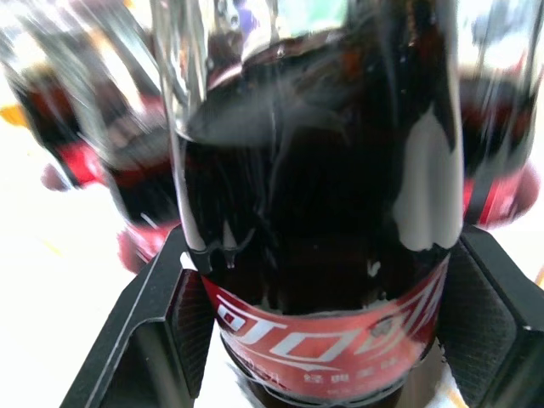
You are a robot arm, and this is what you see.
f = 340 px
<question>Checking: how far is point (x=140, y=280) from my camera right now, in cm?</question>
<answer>6.5 cm</answer>
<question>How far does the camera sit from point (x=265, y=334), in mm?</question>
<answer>60 mm</answer>
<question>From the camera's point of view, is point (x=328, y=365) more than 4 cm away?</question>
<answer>Yes</answer>
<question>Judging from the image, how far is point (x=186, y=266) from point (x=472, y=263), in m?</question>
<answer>0.057 m</answer>
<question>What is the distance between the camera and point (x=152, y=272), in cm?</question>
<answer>6.7 cm</answer>
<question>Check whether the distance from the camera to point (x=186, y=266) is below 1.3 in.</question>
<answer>No</answer>
